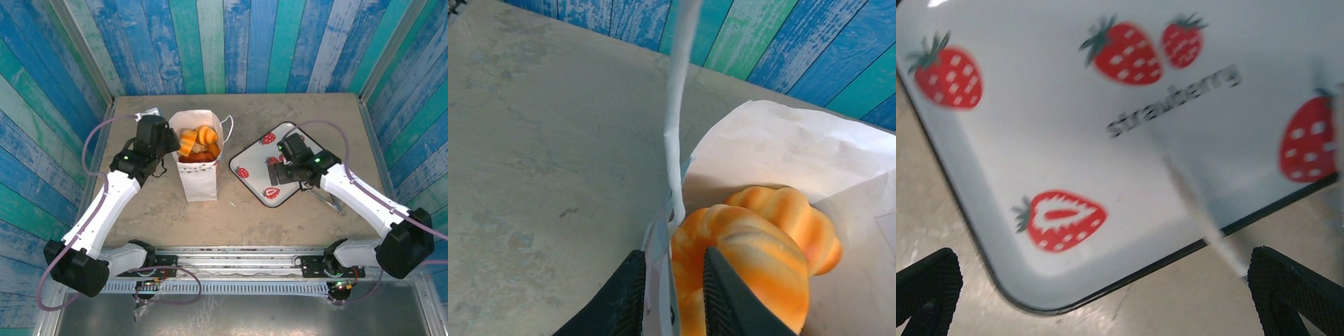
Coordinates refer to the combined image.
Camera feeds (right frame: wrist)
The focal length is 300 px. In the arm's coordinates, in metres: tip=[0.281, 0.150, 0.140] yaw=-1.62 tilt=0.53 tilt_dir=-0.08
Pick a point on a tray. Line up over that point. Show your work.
Tray: pixel (1046, 94)
Going straight down, the gripper lands at: (1102, 213)
Error right in the image ≈ -0.041 m
Error up in the image ≈ 0.090 m
Image right, in the arm's axes = (cos(yaw), sin(yaw)) = (cos(-1.62), sin(-1.62)) = (-0.049, -0.999)
Image up, in the arm's axes = (-sin(yaw), cos(yaw)) = (0.999, -0.049)
Move = error right × image right + error up × image up = -0.041 × (-0.049, -0.999) + 0.090 × (0.999, -0.049) = (0.092, 0.037) m
New position = tip + move = (0.281, 0.150) + (0.092, 0.037) = (0.373, 0.187) m
Length of the move = √(0.092² + 0.037²) = 0.099 m
Already lined up (within 0.02 m)? 0.099 ≥ 0.02, so no
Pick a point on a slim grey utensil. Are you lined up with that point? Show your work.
Slim grey utensil: pixel (1192, 201)
Going straight down, the gripper lands at: (1102, 213)
Error right in the image ≈ 0.069 m
Error up in the image ≈ 0.007 m
Image right, in the arm's axes = (cos(yaw), sin(yaw)) = (cos(-1.62), sin(-1.62)) = (-0.049, -0.999)
Image up, in the arm's axes = (-sin(yaw), cos(yaw)) = (0.999, -0.049)
Move = error right × image right + error up × image up = 0.069 × (-0.049, -0.999) + 0.007 × (0.999, -0.049) = (0.004, -0.069) m
New position = tip + move = (0.281, 0.150) + (0.004, -0.069) = (0.285, 0.081) m
Length of the move = √(0.004² + (-0.069)²) = 0.069 m
Lined up (within 0.02 m)? 0.069 ≥ 0.02, so no
